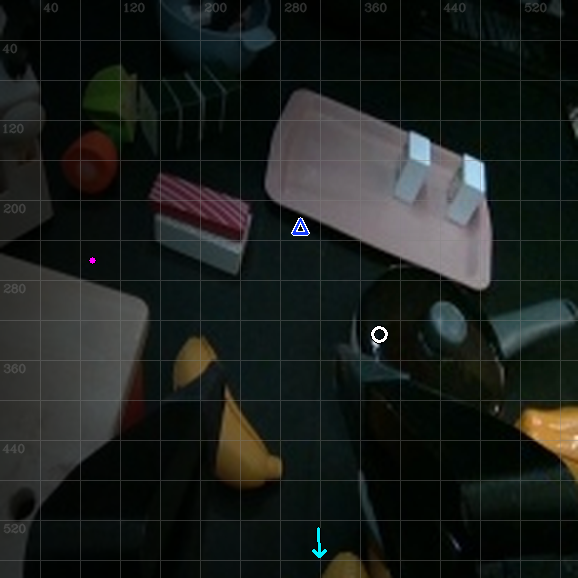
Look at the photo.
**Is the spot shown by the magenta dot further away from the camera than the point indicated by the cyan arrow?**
yes

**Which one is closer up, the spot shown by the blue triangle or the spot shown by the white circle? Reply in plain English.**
Looking at the spot shown by the blue triangle and the spot shown by the white circle, the camera sits closer to the spot shown by the white circle.

